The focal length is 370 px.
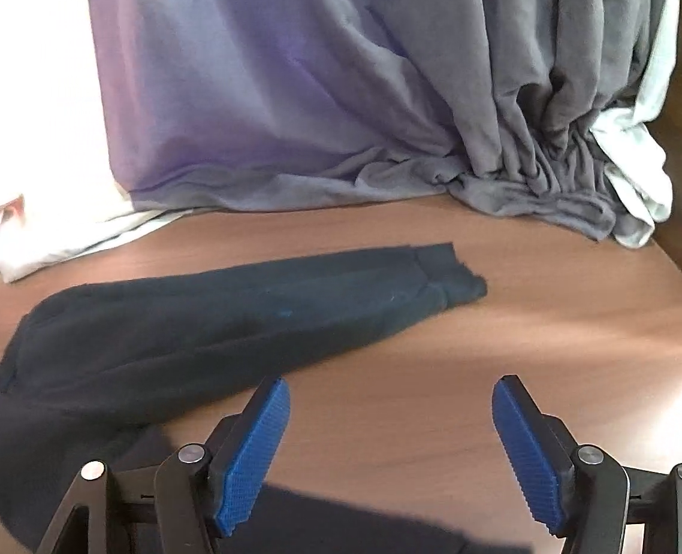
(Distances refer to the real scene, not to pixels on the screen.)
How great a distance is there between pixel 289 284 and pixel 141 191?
343mm

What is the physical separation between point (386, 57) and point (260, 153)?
8.73 inches

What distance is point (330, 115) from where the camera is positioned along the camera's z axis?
19.34 inches

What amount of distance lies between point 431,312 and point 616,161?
0.319 meters

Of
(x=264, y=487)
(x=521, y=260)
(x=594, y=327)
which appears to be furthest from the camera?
(x=521, y=260)

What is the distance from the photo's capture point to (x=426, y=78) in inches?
14.89

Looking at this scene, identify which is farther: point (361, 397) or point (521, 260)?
point (521, 260)

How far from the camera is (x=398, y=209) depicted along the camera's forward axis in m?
0.500

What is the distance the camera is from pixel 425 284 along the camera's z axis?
0.352 metres

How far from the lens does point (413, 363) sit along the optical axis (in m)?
0.309

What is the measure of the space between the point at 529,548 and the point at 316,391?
0.687 feet

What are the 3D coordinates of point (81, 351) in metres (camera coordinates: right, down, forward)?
(-0.285, 0.079, 0.322)

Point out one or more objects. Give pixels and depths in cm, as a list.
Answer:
- cuff [447, 278]: 35.2 cm

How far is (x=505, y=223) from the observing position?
45.6cm

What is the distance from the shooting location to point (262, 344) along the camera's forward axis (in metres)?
0.314

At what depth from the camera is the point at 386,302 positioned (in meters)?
0.345

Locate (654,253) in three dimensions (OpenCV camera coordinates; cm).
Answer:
(43.8, -3.5, 37.9)

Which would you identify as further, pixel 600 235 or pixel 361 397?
pixel 600 235
